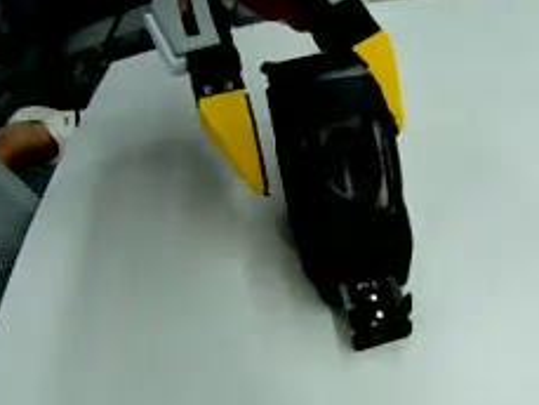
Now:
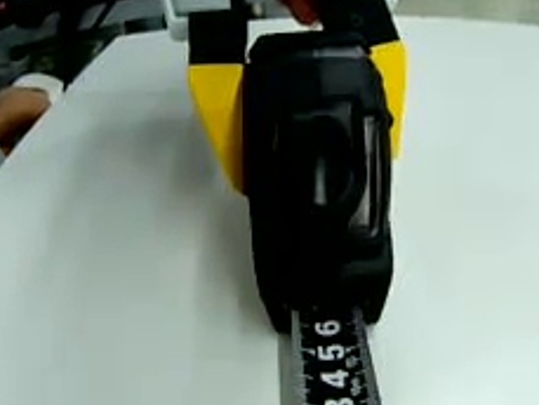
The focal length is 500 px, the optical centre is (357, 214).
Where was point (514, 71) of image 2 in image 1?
[494, 41]
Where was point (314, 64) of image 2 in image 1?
[324, 87]
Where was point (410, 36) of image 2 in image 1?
[389, 22]
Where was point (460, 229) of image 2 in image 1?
[469, 199]
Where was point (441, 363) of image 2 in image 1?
[472, 315]
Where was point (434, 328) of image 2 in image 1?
[462, 287]
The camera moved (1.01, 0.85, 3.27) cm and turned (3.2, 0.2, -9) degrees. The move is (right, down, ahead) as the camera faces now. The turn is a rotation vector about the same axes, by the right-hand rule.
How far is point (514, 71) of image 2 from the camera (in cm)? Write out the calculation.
Same point in image 1: (494, 41)
Lens distortion: too large to triangulate
Depth ≈ 38.4 cm
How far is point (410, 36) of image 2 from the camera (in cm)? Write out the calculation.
Same point in image 1: (389, 22)
Lens distortion: too large to triangulate
Depth ≈ 44.9 cm
